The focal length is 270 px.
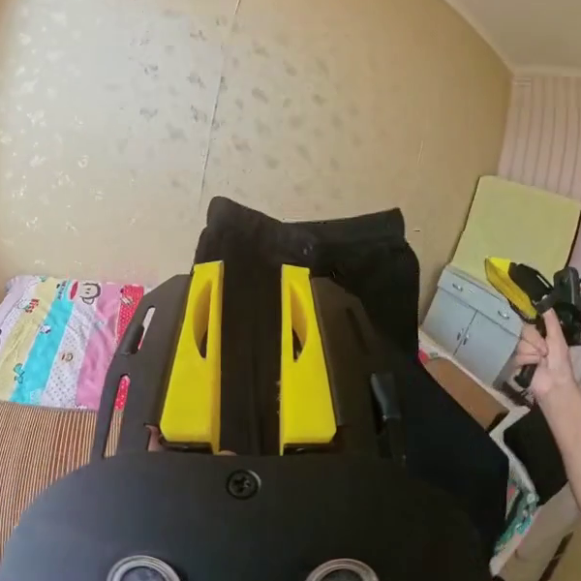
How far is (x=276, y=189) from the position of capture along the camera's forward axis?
4.925ft

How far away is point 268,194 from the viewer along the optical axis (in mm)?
1496

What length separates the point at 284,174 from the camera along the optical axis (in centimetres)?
147.9

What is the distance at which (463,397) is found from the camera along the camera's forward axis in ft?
3.365
